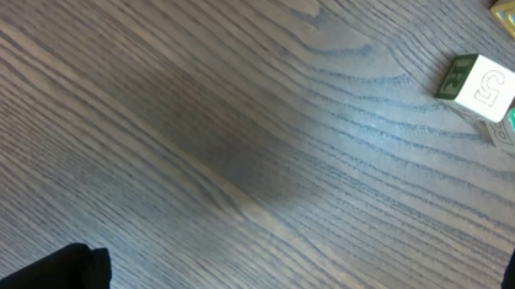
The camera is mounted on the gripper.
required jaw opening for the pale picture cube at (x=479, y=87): 3.9 centimeters
